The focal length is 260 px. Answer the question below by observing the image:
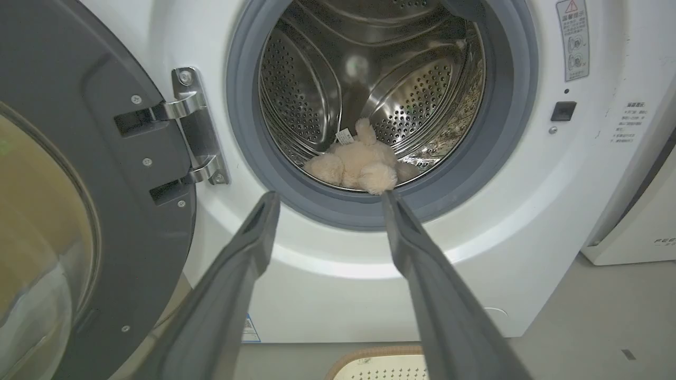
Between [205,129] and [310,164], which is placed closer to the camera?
[205,129]

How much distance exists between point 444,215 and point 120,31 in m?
0.42

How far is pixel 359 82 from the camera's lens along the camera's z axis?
1.549ft

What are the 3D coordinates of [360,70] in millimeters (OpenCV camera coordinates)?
(45, -202, 464)

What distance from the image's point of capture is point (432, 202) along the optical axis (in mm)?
354

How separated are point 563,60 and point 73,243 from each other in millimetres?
484

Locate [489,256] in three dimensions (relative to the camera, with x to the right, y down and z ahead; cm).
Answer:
(22.5, 10.7, 37.4)

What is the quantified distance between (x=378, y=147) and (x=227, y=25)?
0.30 metres

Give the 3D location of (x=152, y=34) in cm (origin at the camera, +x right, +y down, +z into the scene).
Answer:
(-17.3, -14.1, 23.8)

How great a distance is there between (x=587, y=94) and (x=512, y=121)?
83 mm

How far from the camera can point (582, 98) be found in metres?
0.27

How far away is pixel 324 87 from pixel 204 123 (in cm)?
24.2

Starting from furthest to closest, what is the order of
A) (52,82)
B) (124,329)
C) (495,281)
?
(495,281), (124,329), (52,82)

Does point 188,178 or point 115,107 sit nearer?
point 115,107

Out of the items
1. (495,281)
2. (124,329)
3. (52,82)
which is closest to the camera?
(52,82)

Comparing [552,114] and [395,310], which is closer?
[552,114]

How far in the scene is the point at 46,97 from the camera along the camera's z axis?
0.588 ft

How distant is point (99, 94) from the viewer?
0.664 ft

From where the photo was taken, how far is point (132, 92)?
21.8 centimetres

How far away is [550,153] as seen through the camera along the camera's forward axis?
0.31m

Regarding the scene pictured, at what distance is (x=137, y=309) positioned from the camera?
28.0 cm

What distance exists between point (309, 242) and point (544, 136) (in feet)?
1.11

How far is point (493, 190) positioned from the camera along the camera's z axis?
340 mm
